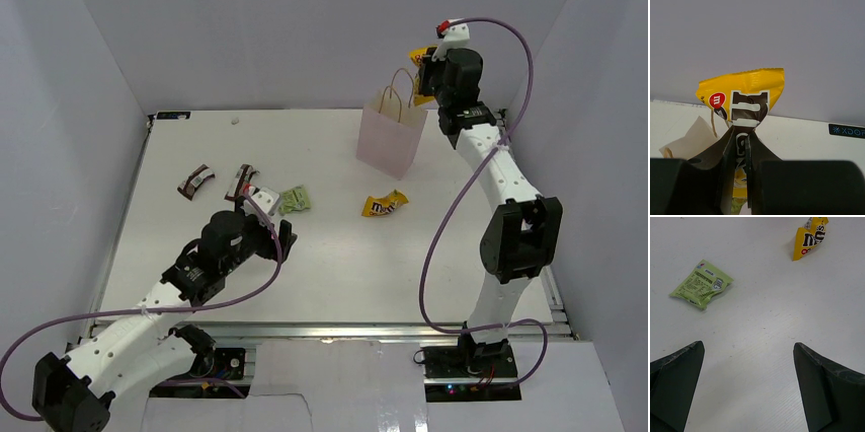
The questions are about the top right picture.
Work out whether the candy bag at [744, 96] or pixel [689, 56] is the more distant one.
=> It would be pixel [689, 56].
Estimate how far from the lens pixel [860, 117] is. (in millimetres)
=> Approximately 486 mm.
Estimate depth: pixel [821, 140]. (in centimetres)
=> Roughly 47.8 cm.
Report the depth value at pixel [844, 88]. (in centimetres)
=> Roughly 40.2 cm from the viewpoint.
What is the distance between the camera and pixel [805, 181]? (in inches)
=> It's about 1.2 in away.
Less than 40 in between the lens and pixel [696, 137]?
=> Yes.
